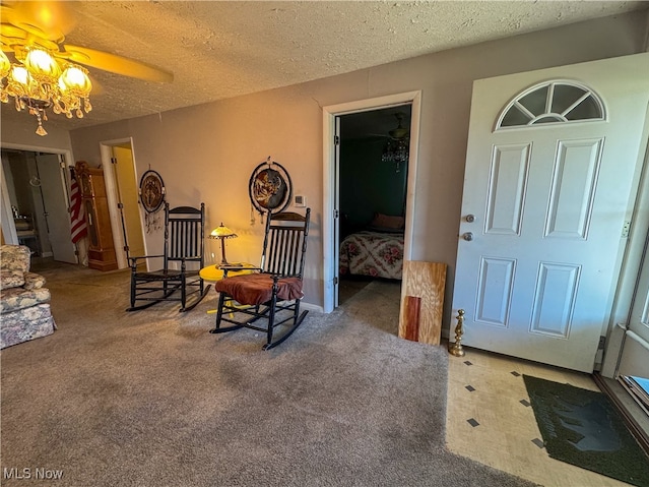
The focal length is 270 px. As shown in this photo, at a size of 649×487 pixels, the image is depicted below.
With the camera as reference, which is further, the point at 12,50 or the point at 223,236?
the point at 223,236

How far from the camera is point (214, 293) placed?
11.2 ft

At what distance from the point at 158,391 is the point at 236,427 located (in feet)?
2.08

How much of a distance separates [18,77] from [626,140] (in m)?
3.49

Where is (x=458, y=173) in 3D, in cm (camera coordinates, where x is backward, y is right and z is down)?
(-213, 107, -56)

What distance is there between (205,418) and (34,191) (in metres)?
6.19

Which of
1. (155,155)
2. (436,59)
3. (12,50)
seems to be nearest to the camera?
(12,50)

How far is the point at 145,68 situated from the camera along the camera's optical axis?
1.75 m

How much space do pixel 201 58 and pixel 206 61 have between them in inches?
2.2

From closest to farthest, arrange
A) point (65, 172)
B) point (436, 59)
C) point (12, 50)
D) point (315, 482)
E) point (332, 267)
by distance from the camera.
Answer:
1. point (315, 482)
2. point (12, 50)
3. point (436, 59)
4. point (332, 267)
5. point (65, 172)

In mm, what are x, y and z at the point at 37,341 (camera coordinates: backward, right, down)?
(-2297, -2462, 835)

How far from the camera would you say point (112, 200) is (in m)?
4.31

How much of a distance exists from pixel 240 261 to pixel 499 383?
112 inches

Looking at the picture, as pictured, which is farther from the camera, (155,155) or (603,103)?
(155,155)

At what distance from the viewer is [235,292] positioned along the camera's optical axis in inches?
87.2

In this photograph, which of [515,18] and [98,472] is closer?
[98,472]

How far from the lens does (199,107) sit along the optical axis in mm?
3220

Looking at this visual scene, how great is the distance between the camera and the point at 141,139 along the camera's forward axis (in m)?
3.74

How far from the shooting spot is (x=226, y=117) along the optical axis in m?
3.06

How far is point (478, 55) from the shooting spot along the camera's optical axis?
76.6 inches

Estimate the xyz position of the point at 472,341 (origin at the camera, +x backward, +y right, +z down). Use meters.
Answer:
(-2.12, 1.18, 0.77)

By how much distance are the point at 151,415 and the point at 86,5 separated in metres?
2.33

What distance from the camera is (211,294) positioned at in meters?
3.40
